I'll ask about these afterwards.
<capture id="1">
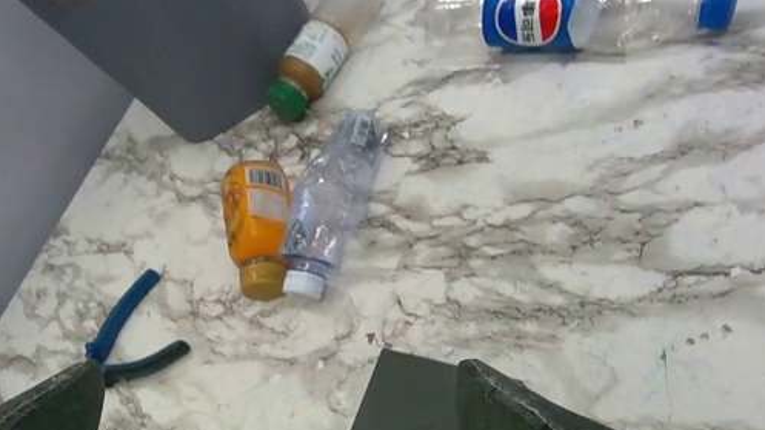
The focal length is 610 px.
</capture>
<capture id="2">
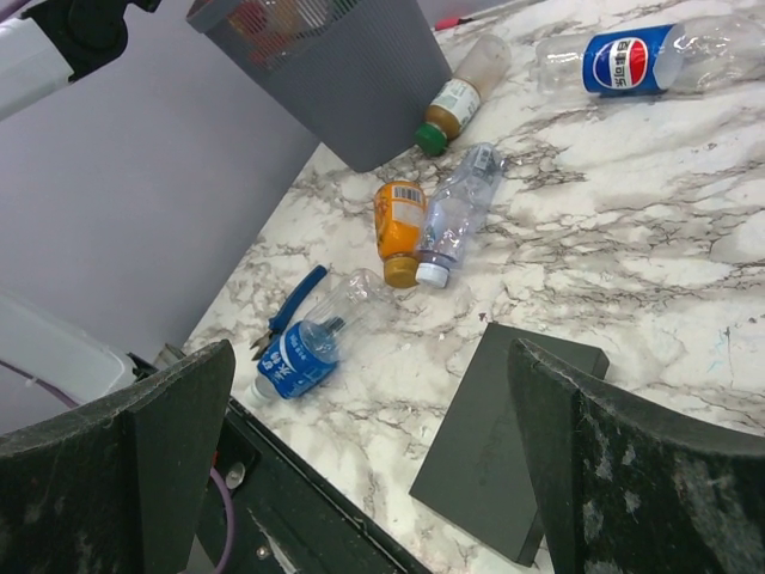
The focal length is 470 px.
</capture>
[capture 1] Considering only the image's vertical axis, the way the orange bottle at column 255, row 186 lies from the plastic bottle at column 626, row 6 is down.
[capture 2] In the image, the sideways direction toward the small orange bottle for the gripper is right.
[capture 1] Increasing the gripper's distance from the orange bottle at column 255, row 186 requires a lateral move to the right.
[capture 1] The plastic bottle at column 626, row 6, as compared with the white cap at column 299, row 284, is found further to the right in the image.
